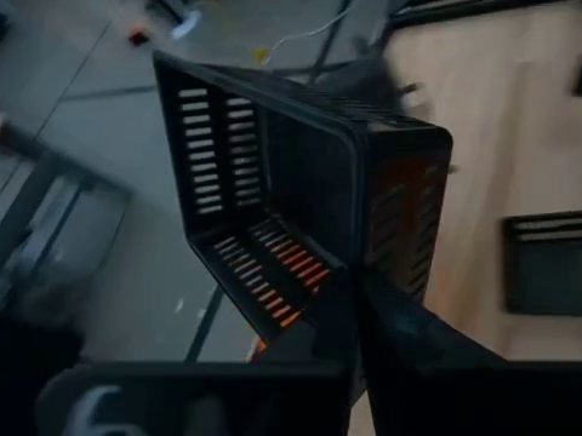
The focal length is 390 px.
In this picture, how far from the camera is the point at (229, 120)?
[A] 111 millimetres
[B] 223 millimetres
B
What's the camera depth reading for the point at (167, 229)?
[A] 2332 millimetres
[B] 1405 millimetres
A
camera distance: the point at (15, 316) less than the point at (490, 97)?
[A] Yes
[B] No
B
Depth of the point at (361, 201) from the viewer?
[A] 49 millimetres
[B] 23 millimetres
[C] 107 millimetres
C
